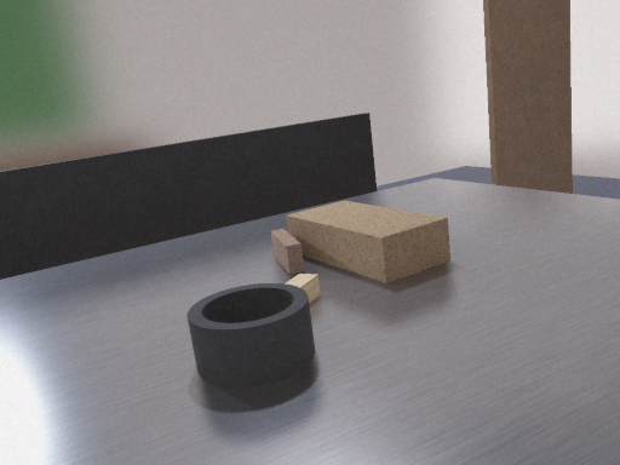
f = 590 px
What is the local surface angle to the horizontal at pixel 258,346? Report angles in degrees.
90 deg.

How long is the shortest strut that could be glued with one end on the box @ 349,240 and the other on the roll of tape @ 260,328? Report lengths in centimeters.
14.1 centimeters.

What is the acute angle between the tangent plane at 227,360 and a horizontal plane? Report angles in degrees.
90 deg.

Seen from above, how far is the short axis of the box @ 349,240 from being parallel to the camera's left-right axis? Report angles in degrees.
31 deg.

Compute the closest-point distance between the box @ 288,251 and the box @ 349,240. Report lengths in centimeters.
0.7 centimeters.

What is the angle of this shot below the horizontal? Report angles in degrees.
14 deg.

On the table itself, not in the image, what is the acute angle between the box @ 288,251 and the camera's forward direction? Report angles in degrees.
14 deg.

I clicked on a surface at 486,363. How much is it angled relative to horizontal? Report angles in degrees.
0 deg.

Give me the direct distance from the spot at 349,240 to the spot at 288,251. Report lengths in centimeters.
7.5 centimeters.

